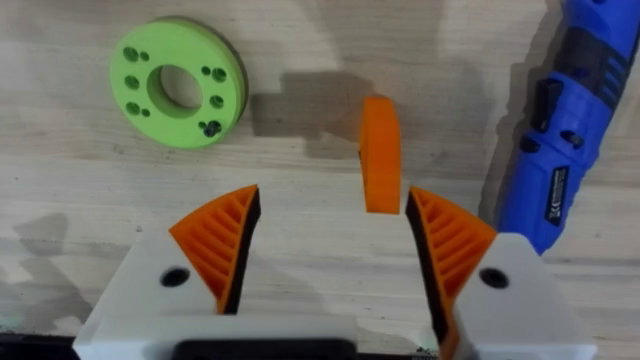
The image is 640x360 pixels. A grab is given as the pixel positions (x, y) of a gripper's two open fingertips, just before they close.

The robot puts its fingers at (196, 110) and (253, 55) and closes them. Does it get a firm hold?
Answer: No

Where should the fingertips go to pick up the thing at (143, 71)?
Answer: [[121, 17], [181, 80]]

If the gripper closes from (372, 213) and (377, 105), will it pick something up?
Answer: Yes

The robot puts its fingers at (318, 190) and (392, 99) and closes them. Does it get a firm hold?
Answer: No

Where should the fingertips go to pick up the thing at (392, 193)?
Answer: [[347, 157], [414, 159]]

